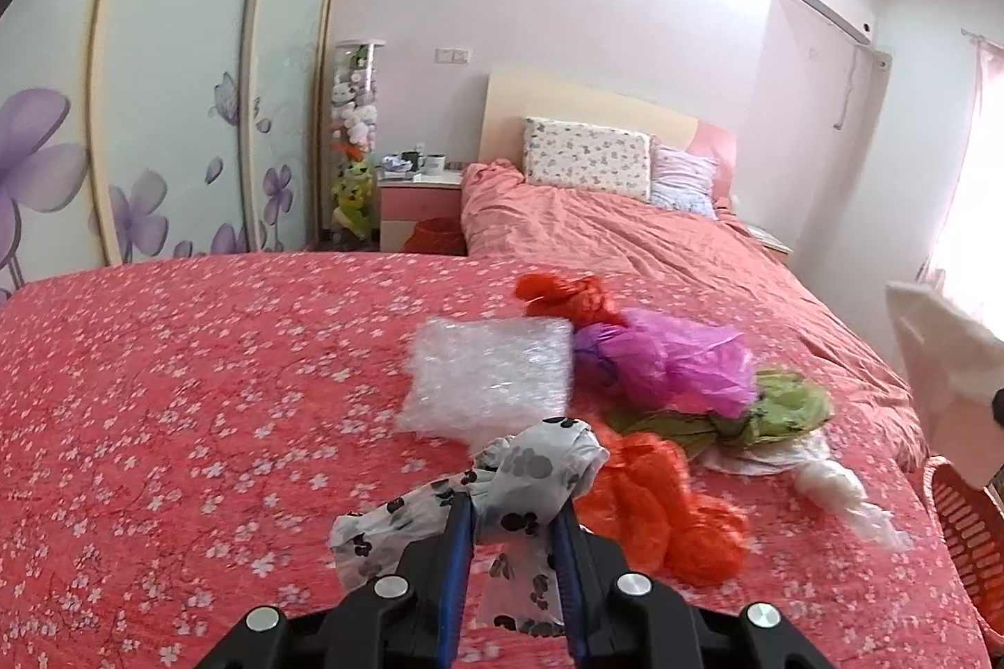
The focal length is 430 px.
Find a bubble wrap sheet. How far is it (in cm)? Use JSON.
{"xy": [496, 377], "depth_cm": 24.6}
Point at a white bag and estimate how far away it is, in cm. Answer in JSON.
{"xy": [836, 488], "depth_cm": 22.1}
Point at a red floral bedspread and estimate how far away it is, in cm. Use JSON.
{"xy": [168, 432], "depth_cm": 20.7}
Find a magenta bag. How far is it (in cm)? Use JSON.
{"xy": [669, 356], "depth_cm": 26.7}
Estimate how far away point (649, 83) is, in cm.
183.1
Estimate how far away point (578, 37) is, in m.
1.649
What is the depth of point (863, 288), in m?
2.180
